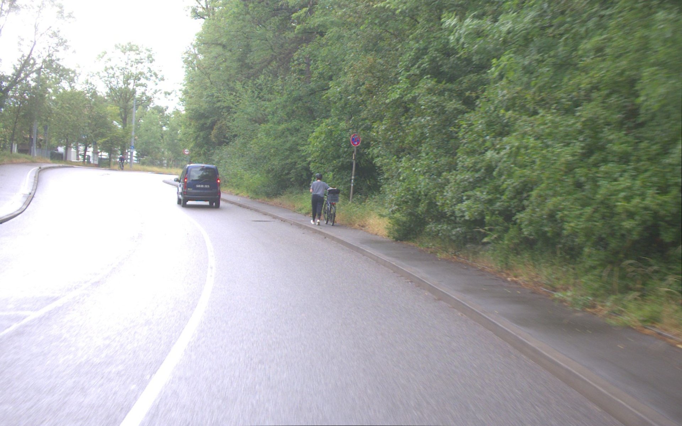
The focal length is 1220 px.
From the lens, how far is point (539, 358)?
35.5ft

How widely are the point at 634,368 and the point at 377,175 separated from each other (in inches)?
1297

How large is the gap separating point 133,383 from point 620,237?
25.6ft

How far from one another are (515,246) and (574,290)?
3907 millimetres

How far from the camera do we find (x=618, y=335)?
38.1 ft

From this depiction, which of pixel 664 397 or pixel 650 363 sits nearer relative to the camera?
pixel 664 397

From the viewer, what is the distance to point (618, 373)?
30.3 feet

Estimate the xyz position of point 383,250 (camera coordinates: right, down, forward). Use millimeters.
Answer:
(885, 837, 24343)

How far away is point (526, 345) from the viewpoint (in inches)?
453

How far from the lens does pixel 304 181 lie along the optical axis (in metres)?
56.5

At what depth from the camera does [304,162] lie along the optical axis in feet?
164

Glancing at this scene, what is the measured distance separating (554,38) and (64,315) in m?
7.36

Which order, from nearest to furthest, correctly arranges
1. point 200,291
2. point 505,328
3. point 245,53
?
1. point 505,328
2. point 200,291
3. point 245,53

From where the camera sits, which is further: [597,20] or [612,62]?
[597,20]

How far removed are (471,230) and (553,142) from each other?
18.2 feet

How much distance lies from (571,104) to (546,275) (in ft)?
8.97

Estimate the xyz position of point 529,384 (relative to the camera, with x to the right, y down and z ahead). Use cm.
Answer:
(146, 135, 936)

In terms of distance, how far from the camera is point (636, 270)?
14.4 m

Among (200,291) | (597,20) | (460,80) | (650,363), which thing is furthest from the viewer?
(460,80)

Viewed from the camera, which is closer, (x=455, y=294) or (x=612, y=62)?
(x=612, y=62)

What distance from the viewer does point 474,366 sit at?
33.9 ft

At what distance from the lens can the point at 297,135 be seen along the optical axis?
166ft

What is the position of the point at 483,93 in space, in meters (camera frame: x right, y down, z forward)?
(2.53, -2.00, 21.18)
